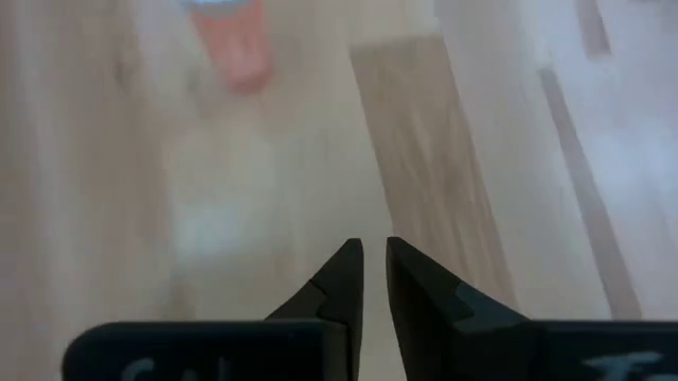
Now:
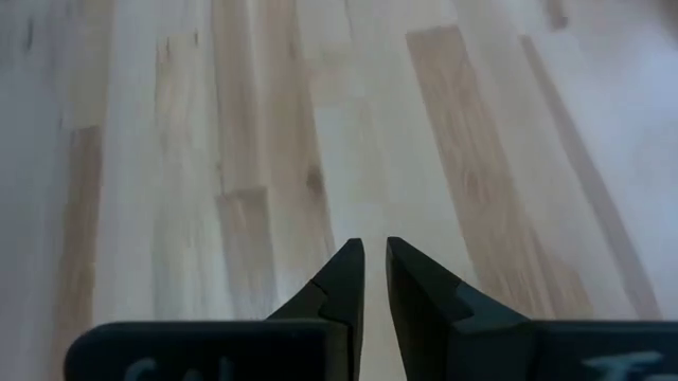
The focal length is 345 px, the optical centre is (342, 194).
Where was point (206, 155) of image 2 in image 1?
out of view
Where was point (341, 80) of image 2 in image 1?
[230, 150]
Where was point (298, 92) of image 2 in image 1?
[140, 176]
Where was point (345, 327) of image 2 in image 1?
on the gripper
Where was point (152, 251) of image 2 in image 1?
out of view
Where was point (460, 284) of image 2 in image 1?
on the gripper
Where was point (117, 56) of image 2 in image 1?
out of view
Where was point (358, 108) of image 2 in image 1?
[265, 212]
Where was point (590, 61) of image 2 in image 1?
[638, 121]
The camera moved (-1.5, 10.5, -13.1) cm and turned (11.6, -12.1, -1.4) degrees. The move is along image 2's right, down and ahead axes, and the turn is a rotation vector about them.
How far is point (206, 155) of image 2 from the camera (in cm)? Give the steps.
In image 1: out of view, so can't triangulate
Depth ~ 27.1 cm
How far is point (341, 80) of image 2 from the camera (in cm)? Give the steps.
In image 1: (230, 150)
Lens distortion: small
Corrected for the turn = (230, 150) rotated by (-11.6, 12.1, 1.4) degrees = (307, 219)
Disparity in y = 219 - 80 = 139 px
Pixels from centre = 219 - 194 = 25 px
Depth = (focal length * move down - pixels from centre * move ahead) / disparity = (345 * 10.5 - 25 * (-13.1)) / 139 = (3622.5 - (-327.5)) / 139 = 3950 / 139 = 28.4 cm
